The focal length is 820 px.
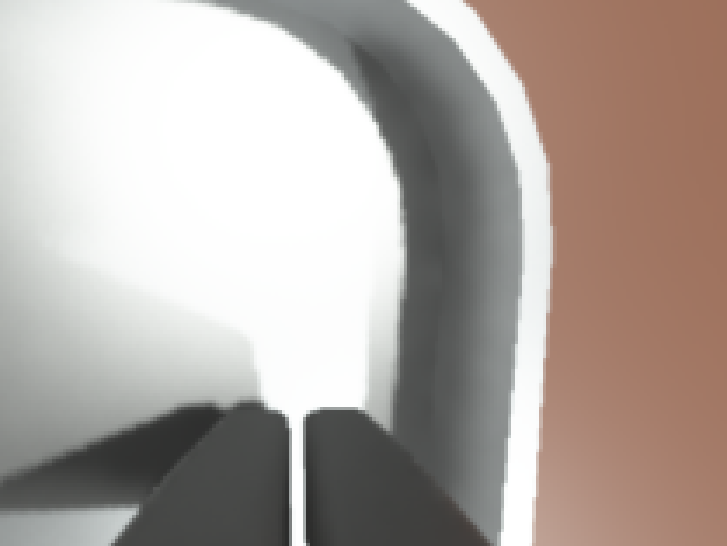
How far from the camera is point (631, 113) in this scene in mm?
130

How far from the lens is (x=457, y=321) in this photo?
10.9cm

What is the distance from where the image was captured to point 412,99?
0.107 m

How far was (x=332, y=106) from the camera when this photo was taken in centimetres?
10.3

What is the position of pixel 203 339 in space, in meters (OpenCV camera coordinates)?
(-0.020, 0.008, 0.097)

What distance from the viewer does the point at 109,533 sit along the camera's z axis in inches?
3.68

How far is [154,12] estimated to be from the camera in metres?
0.091

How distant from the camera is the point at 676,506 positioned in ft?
0.462

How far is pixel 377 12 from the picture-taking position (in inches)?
3.68

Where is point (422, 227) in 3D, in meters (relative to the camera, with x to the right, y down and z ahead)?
(0.007, -0.006, 0.110)

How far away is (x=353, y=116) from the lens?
0.104m
